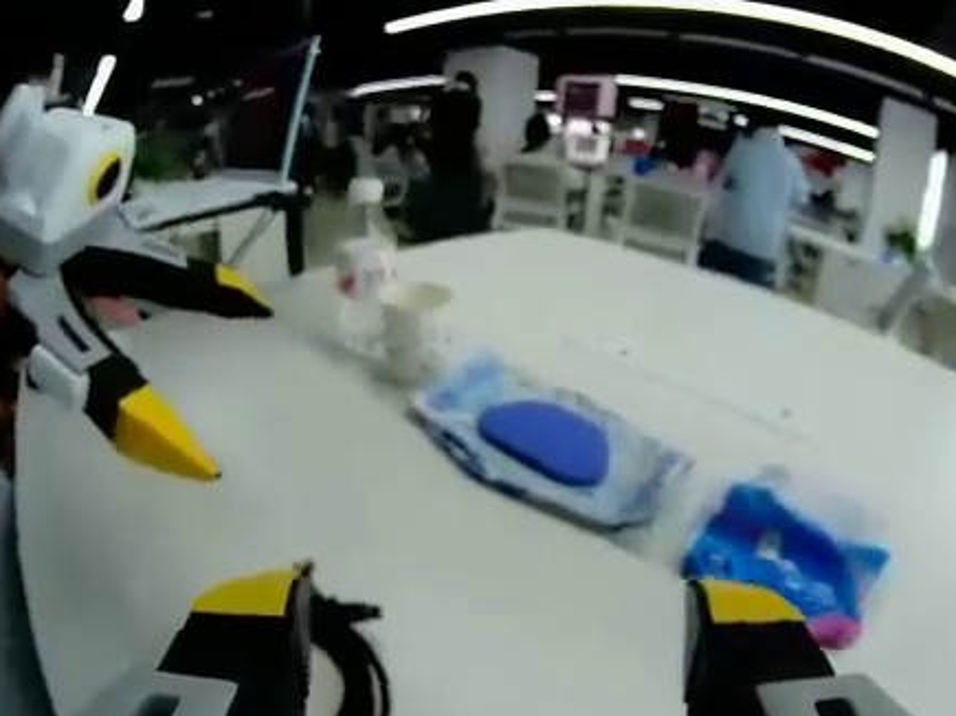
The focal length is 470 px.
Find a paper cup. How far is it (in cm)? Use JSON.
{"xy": [412, 330], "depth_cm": 38.8}
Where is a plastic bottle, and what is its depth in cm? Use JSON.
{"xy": [368, 238], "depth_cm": 42.5}
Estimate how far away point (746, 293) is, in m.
0.831
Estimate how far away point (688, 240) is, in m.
2.367
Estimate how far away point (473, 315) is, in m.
0.594
